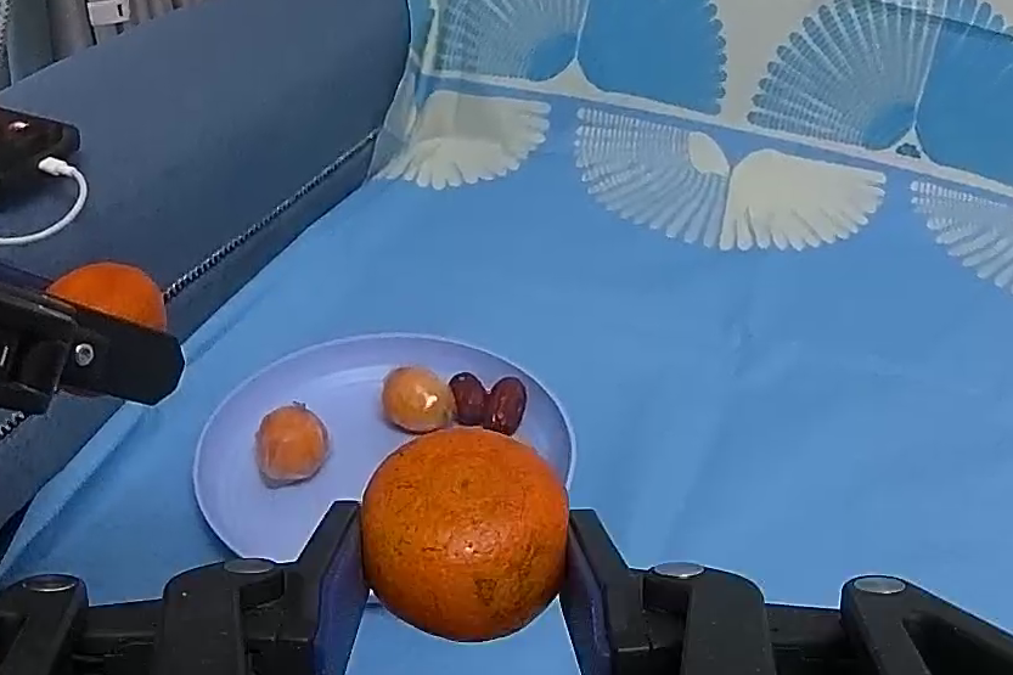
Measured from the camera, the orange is 12.7 centimeters away.
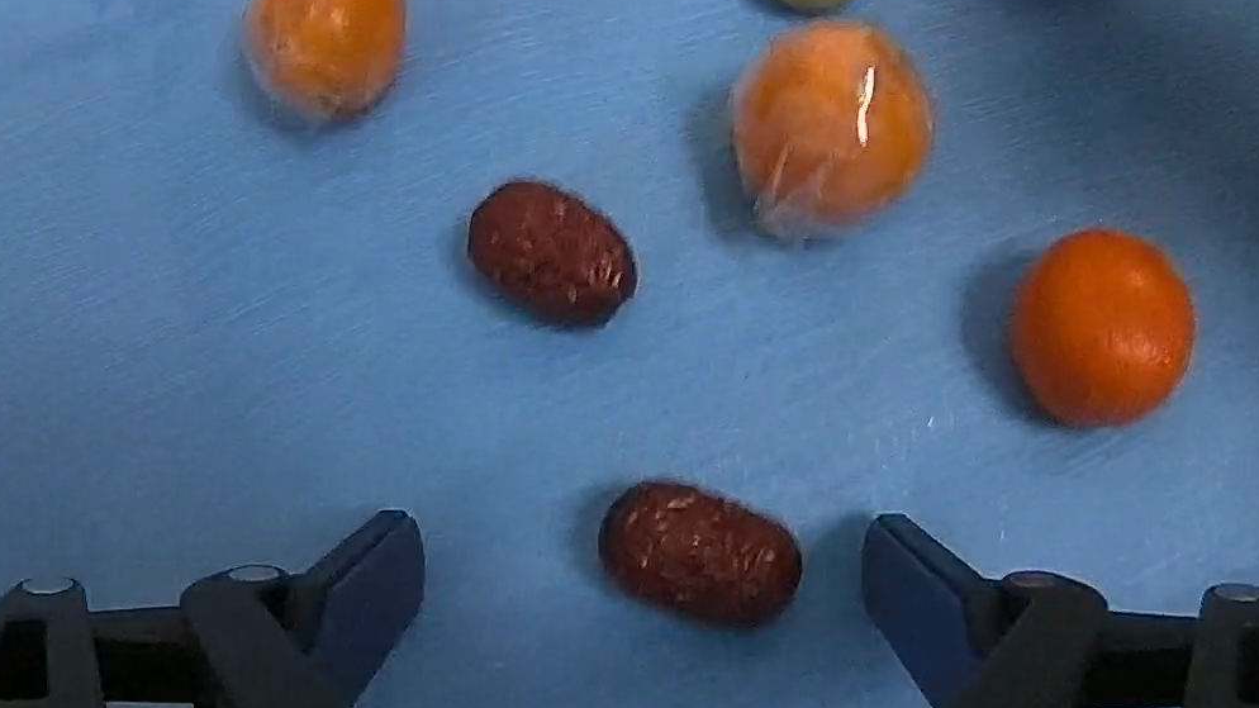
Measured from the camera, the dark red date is 14.7 centimeters away.
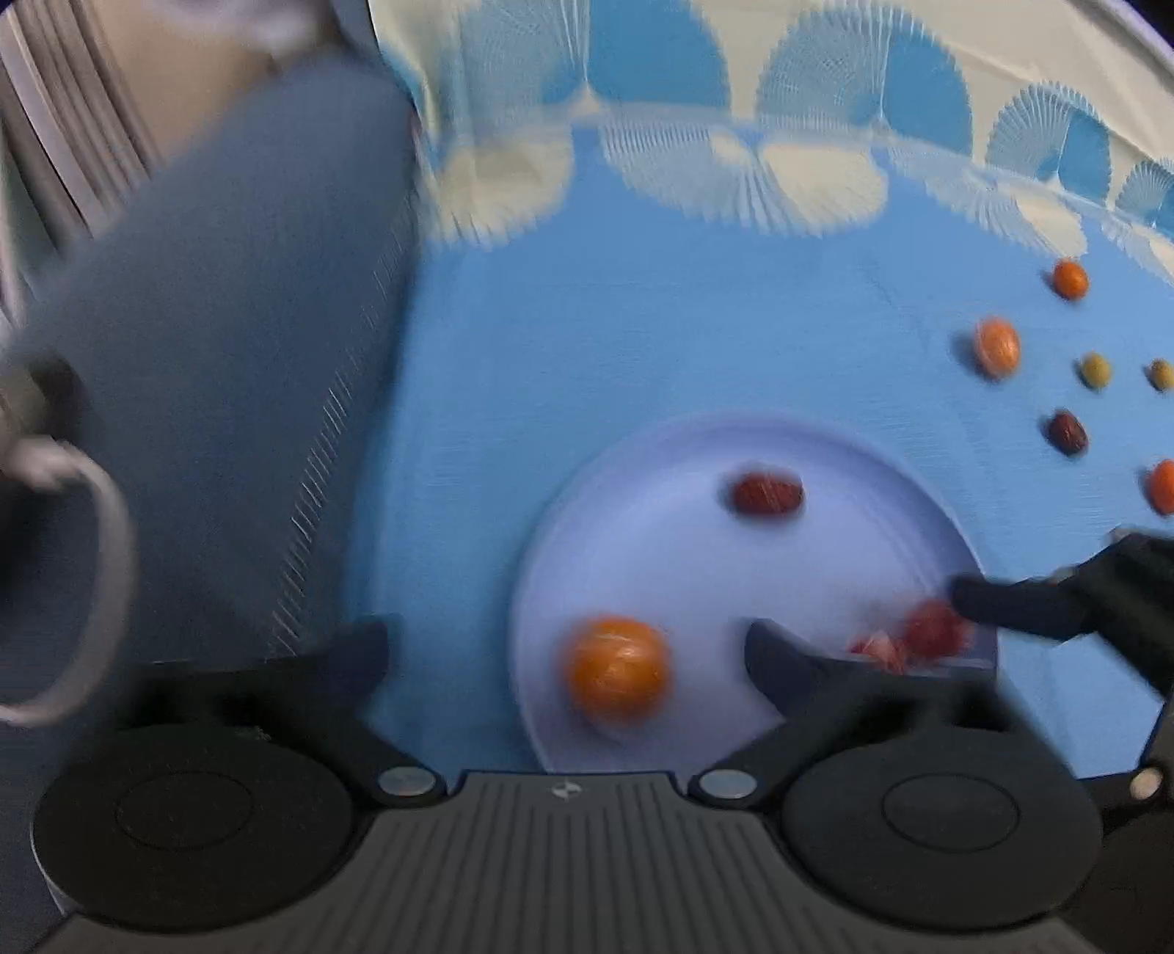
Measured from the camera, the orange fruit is 18.5 centimeters away.
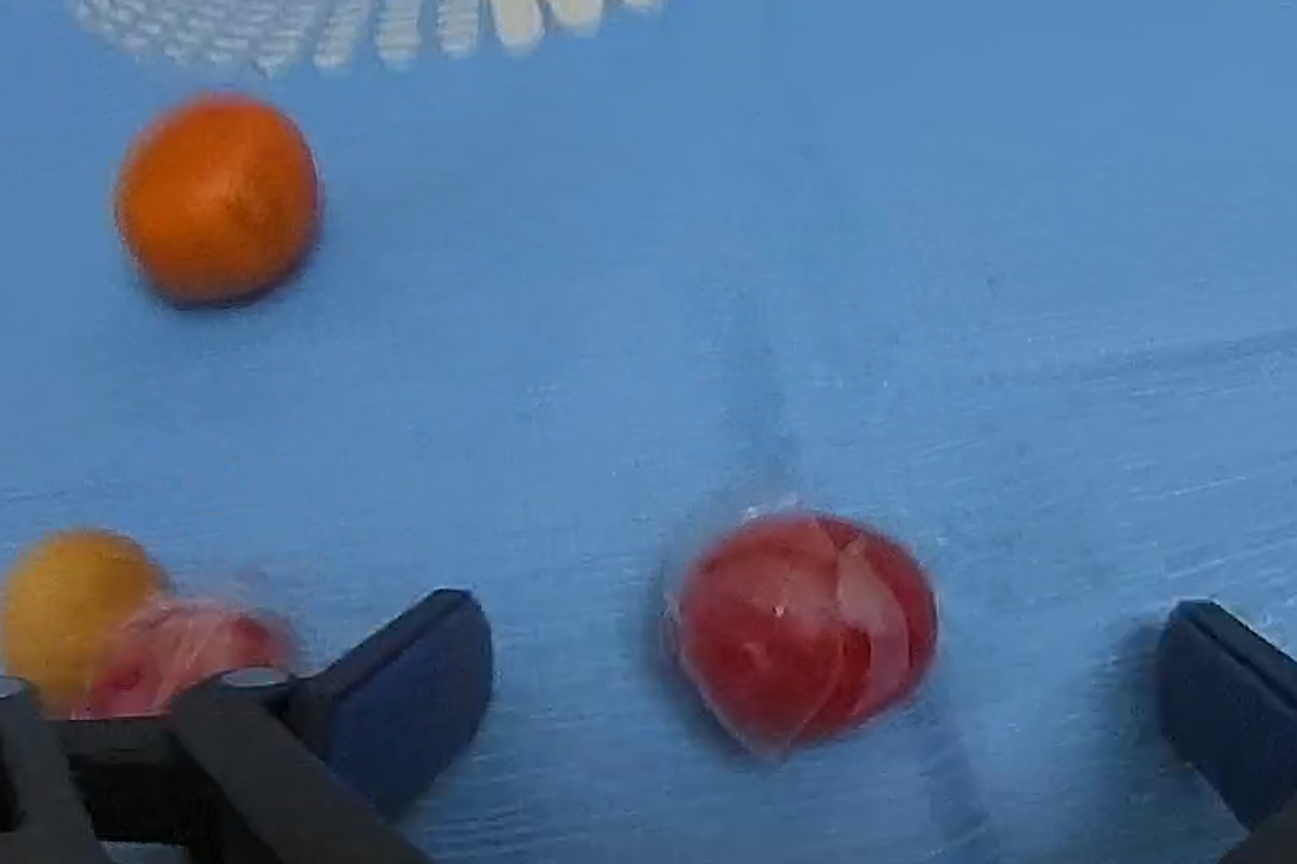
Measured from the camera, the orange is 18.3 centimeters away.
